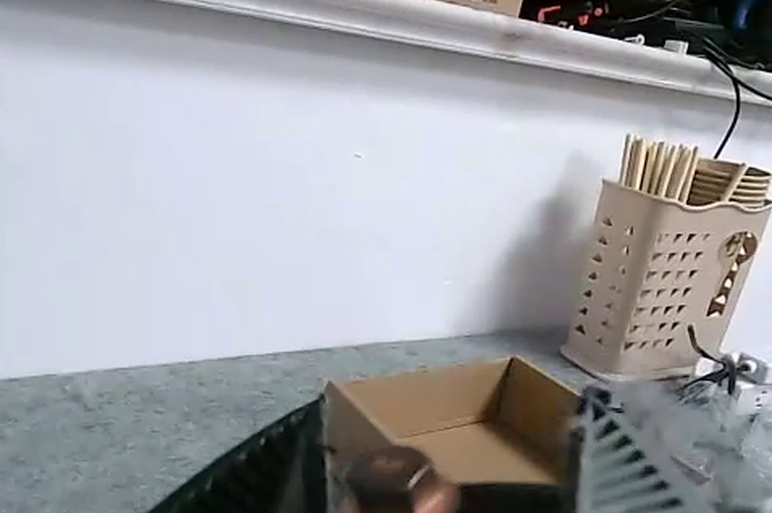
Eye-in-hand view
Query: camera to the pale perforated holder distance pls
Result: 544 mm
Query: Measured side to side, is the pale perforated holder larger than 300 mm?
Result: no
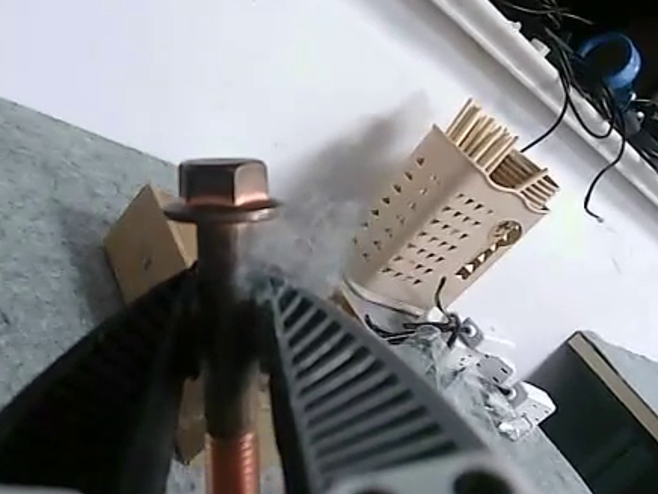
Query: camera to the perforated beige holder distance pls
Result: 557 mm
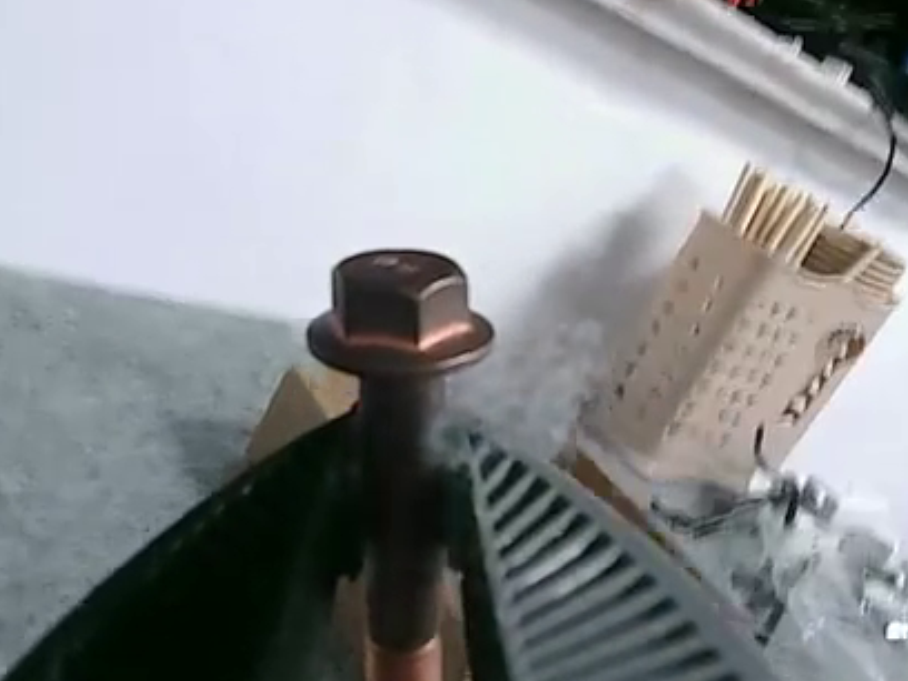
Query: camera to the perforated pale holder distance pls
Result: 564 mm
